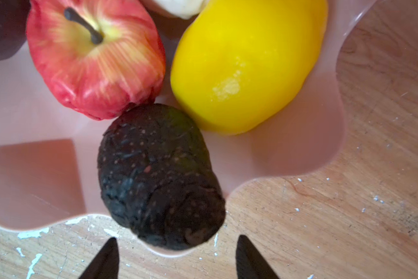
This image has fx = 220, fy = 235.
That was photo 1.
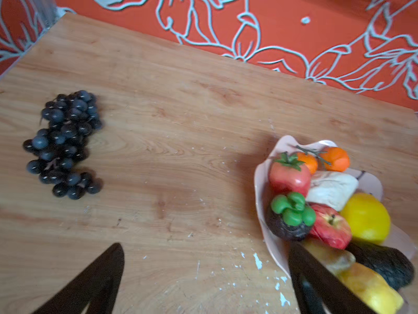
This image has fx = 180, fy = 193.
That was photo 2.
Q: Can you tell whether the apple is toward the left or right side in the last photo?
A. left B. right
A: B. right
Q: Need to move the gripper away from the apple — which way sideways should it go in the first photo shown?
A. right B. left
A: A. right
